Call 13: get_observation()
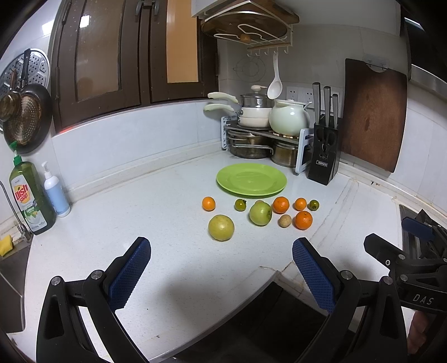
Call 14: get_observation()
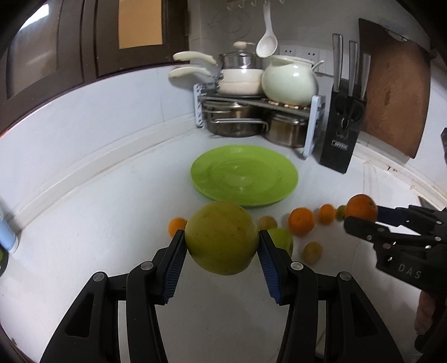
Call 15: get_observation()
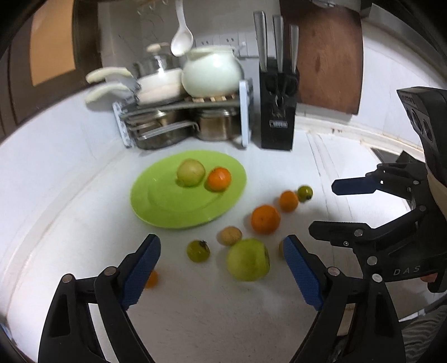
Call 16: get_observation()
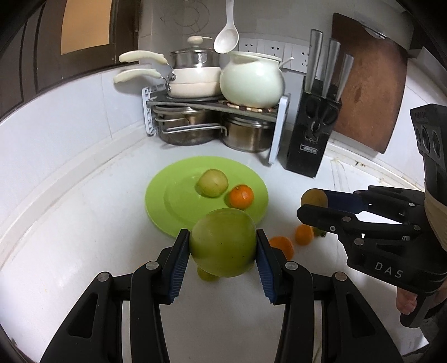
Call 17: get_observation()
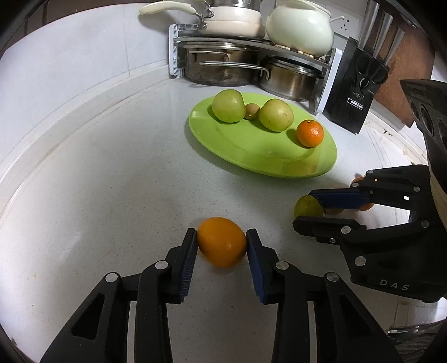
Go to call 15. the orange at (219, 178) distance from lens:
281 mm
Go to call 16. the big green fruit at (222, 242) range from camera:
97 mm
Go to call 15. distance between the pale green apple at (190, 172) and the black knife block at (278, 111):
244 mm
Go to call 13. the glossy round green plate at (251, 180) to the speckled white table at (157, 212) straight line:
302 mm
